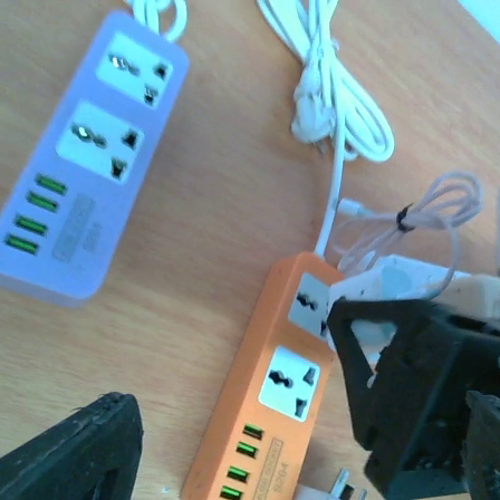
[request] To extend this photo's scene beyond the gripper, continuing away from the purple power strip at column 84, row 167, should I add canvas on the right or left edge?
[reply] right
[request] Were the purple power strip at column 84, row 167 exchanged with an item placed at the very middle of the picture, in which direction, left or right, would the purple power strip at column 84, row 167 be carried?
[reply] right
